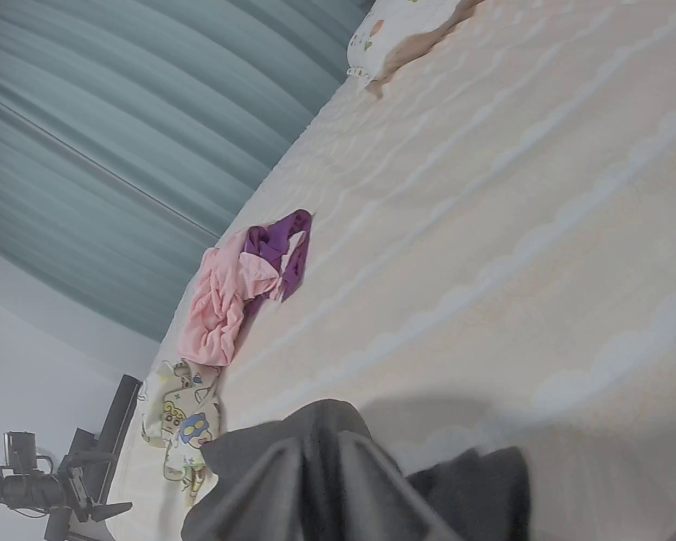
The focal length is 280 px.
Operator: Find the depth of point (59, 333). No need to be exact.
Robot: around 71 in
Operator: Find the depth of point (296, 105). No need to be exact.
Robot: around 53 in
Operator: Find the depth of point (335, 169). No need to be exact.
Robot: around 18 in
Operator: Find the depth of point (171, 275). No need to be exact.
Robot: around 77 in
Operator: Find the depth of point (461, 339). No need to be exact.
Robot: around 6 in
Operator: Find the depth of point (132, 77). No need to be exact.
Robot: around 43 in
